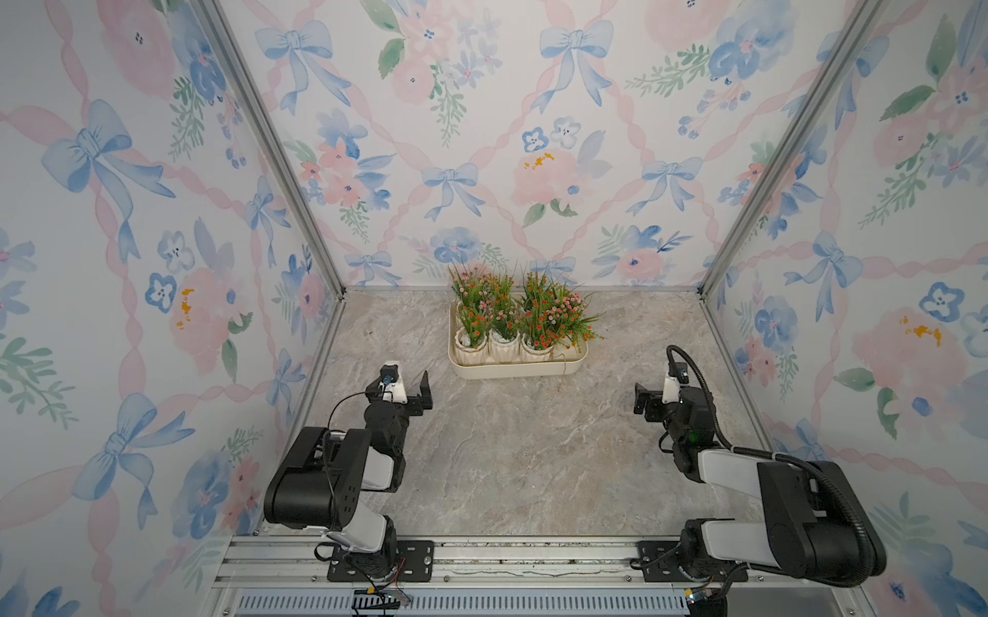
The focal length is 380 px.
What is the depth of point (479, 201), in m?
1.04
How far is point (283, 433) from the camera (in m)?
0.98
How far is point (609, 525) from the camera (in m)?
0.80
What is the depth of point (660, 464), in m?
0.89
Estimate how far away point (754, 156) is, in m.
0.94
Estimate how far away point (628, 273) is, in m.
1.23
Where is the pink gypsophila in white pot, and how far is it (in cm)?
(470, 287), 100.1 cm
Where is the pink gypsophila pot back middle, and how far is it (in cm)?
(505, 333), 101.7 cm
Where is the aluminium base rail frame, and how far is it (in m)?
(601, 574), 0.749 m
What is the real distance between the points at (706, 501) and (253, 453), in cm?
99.1
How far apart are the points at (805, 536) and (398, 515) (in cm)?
69.5
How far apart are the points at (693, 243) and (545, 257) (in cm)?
43.5
